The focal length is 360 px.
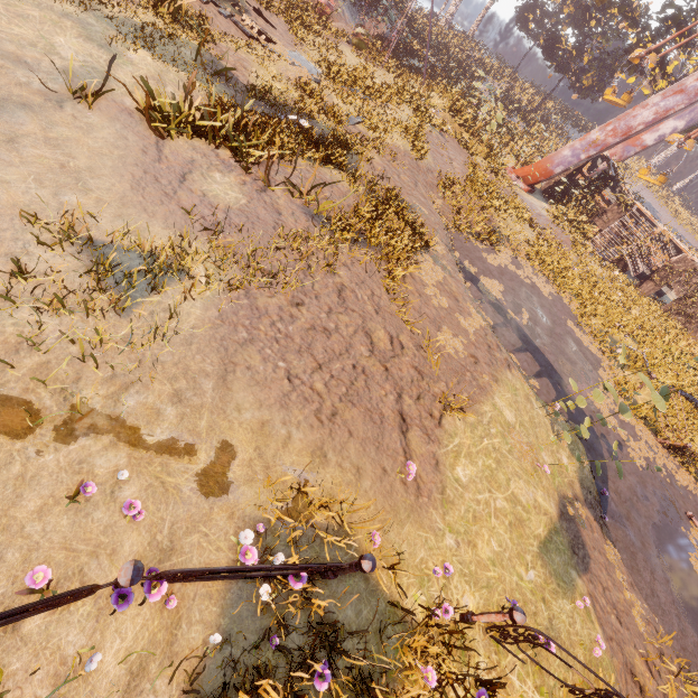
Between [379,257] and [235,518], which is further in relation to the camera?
[379,257]

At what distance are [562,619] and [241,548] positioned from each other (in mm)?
5029

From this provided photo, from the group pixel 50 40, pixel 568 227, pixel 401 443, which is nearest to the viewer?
pixel 401 443

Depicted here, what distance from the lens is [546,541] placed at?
616 cm

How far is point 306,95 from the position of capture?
11881mm

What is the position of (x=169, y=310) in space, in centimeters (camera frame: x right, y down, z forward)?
(-230, -49, 459)

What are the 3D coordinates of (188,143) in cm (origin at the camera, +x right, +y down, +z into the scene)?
(-317, -406, 705)

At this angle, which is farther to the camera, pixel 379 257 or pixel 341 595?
pixel 379 257

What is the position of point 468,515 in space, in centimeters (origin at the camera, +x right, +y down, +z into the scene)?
(185, 257, 555)

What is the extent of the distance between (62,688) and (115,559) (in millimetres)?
833

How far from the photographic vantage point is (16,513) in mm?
3039

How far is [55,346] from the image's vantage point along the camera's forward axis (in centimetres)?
389

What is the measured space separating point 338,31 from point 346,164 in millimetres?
16959

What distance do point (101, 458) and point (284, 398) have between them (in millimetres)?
2197

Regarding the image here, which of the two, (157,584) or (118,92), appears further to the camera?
(118,92)

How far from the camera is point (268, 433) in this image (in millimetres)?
4629

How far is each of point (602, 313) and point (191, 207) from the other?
17.4 metres

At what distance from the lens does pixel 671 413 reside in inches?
511

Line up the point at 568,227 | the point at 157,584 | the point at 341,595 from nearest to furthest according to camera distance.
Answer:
the point at 157,584, the point at 341,595, the point at 568,227

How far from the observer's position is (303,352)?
5731 mm

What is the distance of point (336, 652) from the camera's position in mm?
3587

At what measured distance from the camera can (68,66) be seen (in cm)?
644

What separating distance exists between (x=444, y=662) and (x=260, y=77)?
42.8 feet
